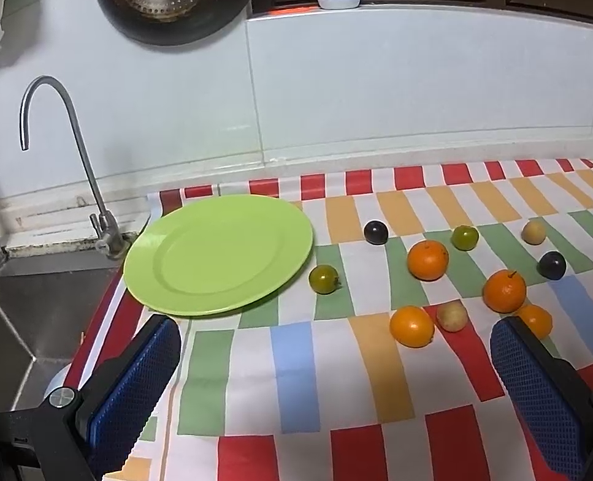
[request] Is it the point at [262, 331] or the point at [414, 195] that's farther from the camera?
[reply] The point at [414, 195] is further away.
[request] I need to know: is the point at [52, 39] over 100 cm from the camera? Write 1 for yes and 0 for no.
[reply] 0
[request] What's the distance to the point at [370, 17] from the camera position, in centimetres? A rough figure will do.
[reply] 42 cm from the camera.
